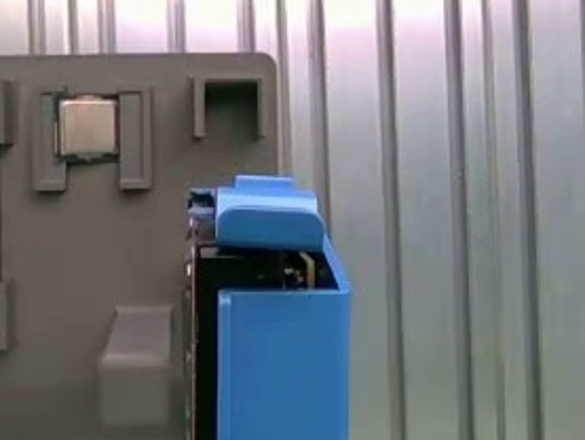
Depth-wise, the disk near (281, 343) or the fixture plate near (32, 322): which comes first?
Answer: The disk, by the look of it.
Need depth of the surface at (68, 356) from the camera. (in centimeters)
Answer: Depth: 46.5 centimeters.
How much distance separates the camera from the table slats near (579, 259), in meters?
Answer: It's about 0.505 meters away.
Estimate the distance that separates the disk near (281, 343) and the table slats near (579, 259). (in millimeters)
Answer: Just about 415 millimeters.
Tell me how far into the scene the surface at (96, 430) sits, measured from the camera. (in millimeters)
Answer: I'd estimate 471 millimeters.
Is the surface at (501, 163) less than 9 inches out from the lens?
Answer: No
